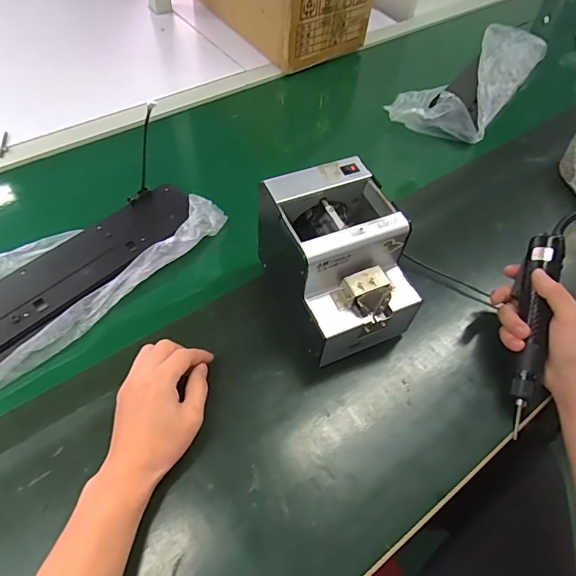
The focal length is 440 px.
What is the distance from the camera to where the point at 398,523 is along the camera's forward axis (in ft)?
1.430

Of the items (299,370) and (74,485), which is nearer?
(74,485)

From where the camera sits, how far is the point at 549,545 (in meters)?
0.573

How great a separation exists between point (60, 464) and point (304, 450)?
0.250 m

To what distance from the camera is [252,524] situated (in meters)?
0.430

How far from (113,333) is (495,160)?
0.650m

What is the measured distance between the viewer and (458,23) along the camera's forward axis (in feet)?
3.093

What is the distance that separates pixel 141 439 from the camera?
1.315 ft

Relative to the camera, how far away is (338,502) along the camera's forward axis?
44.8 cm

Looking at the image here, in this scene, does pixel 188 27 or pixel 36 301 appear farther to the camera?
pixel 188 27

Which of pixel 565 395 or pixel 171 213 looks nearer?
pixel 565 395

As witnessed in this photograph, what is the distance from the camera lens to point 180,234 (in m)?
0.565

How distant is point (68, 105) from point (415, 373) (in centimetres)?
75.1

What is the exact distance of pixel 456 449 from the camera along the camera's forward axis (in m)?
0.481

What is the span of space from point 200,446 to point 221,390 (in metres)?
0.063

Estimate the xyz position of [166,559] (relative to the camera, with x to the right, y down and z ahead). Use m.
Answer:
(-0.112, 0.251, 0.408)

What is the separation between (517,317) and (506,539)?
0.309 meters

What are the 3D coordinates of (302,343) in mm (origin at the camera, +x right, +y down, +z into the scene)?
(18, 68, 542)

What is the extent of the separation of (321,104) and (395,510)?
846mm

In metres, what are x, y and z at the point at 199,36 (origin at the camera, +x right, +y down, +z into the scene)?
(-0.192, -0.547, 0.965)

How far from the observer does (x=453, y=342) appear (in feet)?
1.819

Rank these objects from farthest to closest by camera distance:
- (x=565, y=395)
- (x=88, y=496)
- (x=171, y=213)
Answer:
1. (x=171, y=213)
2. (x=565, y=395)
3. (x=88, y=496)

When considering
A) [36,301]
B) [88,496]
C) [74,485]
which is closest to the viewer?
[88,496]
